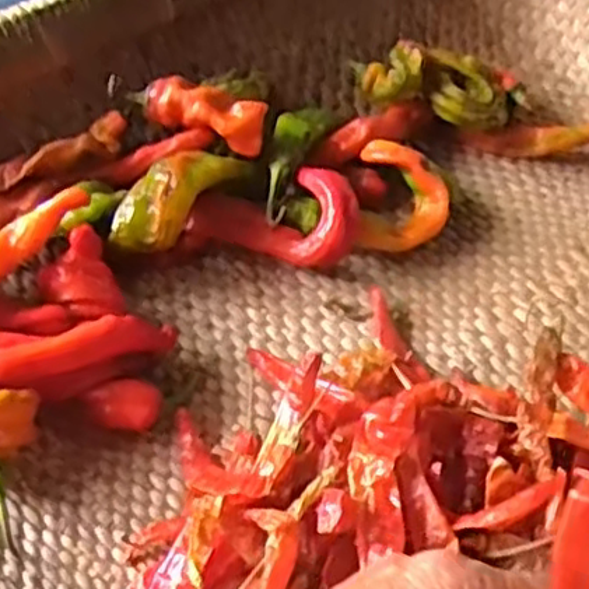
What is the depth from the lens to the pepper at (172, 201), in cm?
47.5
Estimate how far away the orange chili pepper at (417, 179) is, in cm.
51.7
